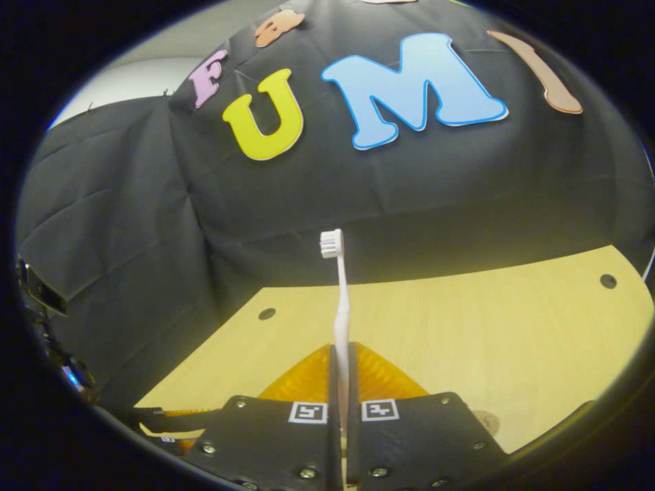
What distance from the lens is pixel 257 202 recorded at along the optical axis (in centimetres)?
70.2

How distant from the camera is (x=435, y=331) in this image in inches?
12.66

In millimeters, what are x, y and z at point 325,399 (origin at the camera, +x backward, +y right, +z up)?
(-73, -2, -75)

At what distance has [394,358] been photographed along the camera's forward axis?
0.987ft

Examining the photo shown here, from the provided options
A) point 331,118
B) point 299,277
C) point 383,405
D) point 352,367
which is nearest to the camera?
point 383,405

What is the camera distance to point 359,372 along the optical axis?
0.097 meters

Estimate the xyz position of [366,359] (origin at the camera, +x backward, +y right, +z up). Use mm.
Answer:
(-110, 22, -75)

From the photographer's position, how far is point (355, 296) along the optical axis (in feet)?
1.748

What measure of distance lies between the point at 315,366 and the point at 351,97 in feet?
1.891

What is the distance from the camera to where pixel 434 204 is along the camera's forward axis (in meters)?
0.429

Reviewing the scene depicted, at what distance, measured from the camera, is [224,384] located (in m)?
0.327

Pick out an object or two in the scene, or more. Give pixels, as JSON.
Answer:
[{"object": "coaster", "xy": [489, 421]}, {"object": "toothbrush", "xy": [340, 307]}]

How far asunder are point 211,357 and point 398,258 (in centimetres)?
57.0

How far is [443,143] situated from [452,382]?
48.0 cm

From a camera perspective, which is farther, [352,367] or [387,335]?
[387,335]

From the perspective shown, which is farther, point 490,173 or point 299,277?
point 299,277

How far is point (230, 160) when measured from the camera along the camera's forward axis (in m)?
0.675

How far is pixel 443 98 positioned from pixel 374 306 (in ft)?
1.769
